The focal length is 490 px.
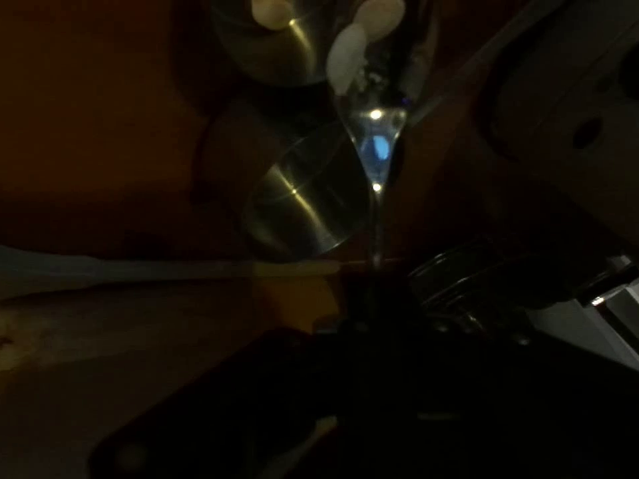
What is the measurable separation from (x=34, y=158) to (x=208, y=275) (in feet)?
0.482

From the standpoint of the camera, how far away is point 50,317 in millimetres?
260

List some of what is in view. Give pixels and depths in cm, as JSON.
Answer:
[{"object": "spoon", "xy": [377, 159], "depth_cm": 14.7}]

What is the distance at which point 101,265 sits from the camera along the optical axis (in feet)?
0.876

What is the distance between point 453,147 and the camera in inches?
12.48

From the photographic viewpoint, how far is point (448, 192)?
37.1 cm

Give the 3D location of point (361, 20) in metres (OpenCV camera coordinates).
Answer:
(0.011, -0.061, 0.137)

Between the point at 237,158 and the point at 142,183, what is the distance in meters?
0.068

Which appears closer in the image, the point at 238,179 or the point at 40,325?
the point at 238,179

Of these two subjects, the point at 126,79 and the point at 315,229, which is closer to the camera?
the point at 126,79

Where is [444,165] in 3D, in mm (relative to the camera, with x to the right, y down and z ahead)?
(83, -50, 333)

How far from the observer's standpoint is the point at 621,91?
0.720 ft

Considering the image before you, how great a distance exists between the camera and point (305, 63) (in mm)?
170

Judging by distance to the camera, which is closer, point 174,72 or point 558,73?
point 174,72

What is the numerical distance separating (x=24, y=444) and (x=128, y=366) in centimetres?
6.3

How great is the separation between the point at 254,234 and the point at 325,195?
0.046 m

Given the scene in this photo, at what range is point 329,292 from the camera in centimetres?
38.6

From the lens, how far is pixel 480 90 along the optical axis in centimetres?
27.4
